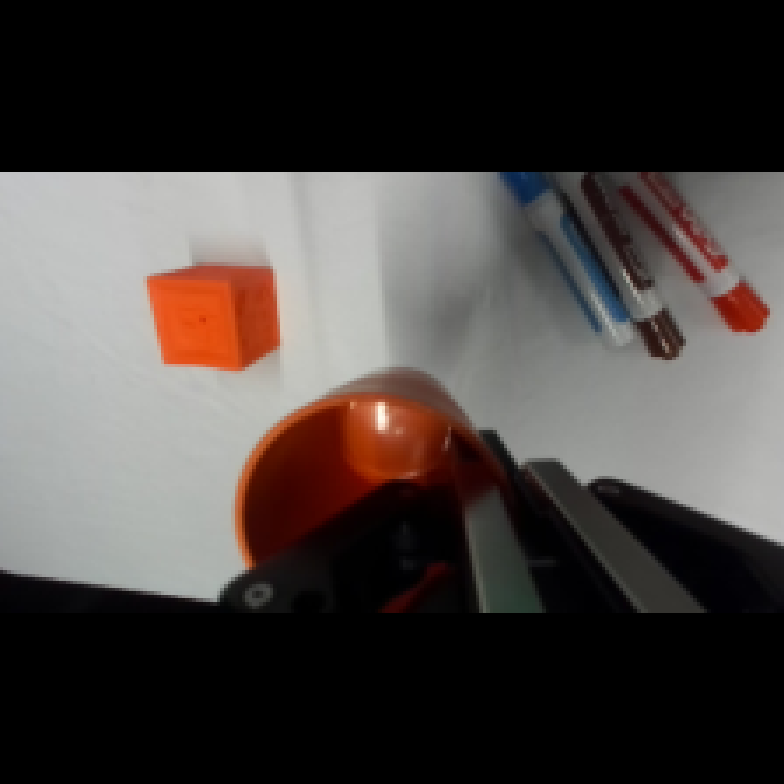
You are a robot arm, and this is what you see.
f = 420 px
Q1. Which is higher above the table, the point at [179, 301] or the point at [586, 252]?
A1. It's the point at [179, 301].

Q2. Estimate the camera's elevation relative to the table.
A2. It's 27.0 cm up.

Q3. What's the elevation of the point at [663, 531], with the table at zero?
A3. It's 18.3 cm up.

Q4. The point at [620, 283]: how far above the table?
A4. It's 1.6 cm up.

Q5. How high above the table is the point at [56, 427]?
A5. Its height is 0.0 cm.

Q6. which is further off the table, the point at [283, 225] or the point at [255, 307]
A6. It's the point at [255, 307].

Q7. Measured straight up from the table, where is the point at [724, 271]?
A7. It's 1.5 cm up.

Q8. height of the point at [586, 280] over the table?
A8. It's 1.7 cm up.

